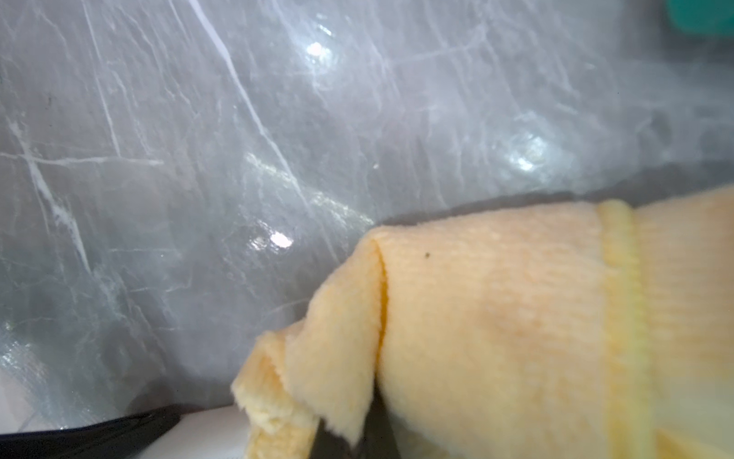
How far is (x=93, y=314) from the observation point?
127 mm

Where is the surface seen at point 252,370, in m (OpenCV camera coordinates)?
(-0.032, 0.036, 0.086)

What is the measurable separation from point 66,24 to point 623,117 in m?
0.173

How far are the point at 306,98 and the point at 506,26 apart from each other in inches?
2.12

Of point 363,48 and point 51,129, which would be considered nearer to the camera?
point 363,48

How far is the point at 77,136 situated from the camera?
110 mm

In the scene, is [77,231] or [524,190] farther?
[77,231]

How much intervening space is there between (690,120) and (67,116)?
0.188 metres

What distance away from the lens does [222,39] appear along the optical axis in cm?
8.9

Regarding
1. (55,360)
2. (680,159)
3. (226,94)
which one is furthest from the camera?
(55,360)

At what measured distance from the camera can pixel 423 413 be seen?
0.243ft

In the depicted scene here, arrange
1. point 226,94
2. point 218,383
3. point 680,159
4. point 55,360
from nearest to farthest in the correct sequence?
point 680,159
point 226,94
point 218,383
point 55,360

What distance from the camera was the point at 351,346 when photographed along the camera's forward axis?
0.241 feet

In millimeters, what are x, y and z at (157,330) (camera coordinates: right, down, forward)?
(-83, 37, 120)

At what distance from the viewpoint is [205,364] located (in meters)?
0.117

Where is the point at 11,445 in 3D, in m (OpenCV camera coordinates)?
(-0.107, 0.061, 0.092)

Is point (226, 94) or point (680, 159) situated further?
point (226, 94)

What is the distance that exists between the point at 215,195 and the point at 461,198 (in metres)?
0.078

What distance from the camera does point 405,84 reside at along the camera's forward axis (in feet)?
0.263

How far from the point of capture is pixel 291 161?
92 mm

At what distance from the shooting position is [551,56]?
0.234 feet

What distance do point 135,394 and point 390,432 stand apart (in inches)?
4.77

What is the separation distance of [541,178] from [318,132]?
0.060 m
